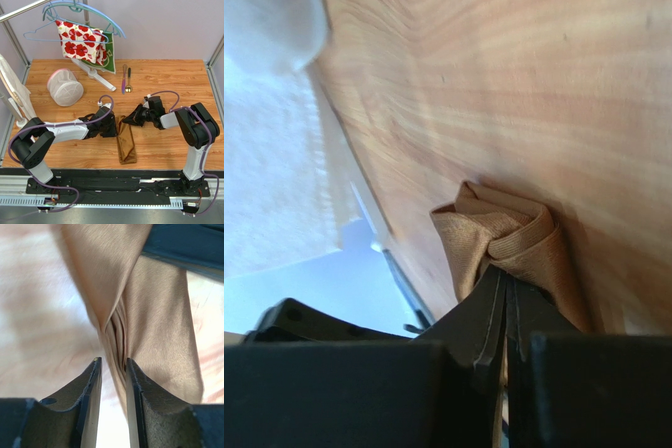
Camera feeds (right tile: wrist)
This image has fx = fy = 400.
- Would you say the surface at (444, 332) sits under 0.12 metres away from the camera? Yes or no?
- Yes.
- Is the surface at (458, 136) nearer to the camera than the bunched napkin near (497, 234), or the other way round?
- The bunched napkin near (497, 234).
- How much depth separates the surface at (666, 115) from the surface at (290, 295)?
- 0.742 metres.
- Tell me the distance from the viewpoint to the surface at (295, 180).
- 0.514 metres.
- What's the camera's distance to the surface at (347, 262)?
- 0.831 metres.
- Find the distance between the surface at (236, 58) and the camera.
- 0.346 metres.
